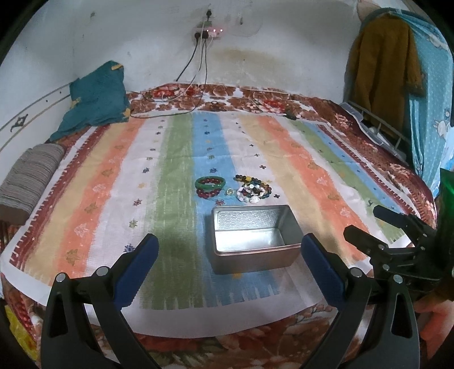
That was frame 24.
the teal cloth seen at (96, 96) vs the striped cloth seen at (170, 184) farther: The teal cloth.
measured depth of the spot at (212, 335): 17.3 centimeters.
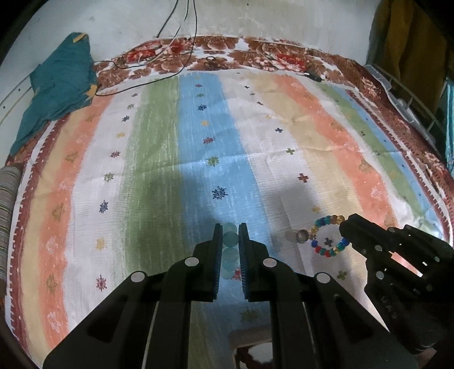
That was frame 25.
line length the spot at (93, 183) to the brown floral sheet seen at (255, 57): 73.9 centimeters.
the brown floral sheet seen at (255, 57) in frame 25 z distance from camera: 58.8 centimeters.
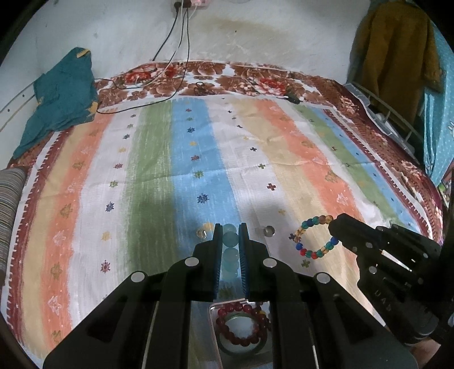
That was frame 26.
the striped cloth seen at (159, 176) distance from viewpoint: 34.7 centimeters.
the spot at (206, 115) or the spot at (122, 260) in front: The spot at (122, 260).
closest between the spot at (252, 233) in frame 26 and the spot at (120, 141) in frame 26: The spot at (252, 233) in frame 26.
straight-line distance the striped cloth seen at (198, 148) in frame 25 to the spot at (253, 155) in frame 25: 9.9 centimeters.
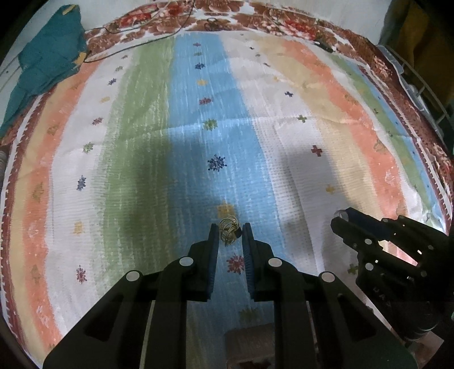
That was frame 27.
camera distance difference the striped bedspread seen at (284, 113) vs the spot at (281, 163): 3.3 centimeters.
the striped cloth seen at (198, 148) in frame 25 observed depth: 30.5 centimeters.
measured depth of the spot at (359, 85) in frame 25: 64.0 centimeters.
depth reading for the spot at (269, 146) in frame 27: 22.1 centimeters.
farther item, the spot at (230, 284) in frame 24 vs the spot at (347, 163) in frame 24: The spot at (347, 163) in frame 24.
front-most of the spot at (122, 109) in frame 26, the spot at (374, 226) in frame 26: The spot at (374, 226) in frame 26.
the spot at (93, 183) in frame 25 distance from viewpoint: 24.2 centimeters.
